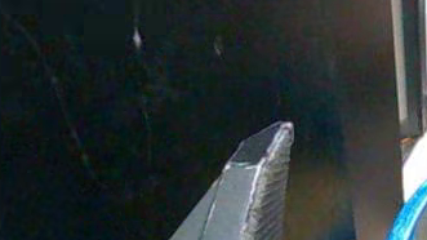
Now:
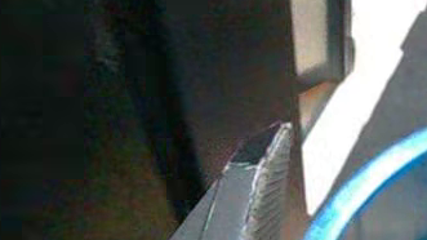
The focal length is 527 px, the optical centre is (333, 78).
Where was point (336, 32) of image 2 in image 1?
[414, 91]
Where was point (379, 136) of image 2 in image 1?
out of view
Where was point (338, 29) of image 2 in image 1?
[416, 88]
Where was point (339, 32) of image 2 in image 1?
[417, 91]
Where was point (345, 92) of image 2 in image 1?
[424, 145]
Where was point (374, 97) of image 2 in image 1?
out of view
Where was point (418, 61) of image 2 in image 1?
out of view
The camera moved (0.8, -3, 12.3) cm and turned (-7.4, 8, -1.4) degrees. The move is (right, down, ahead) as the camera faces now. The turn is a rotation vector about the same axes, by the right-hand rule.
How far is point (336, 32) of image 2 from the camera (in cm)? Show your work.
In image 1: (414, 91)
Lens distortion: small
Corrected for the turn = (414, 91) rotated by (7.4, -8, 1.4) degrees = (340, 24)
Shift in y = 24 - 32 = -8 px, too small to triangulate
Depth ≈ 110.6 cm
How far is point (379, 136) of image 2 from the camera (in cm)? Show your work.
In image 1: out of view, so can't triangulate
Depth ≈ 102.6 cm
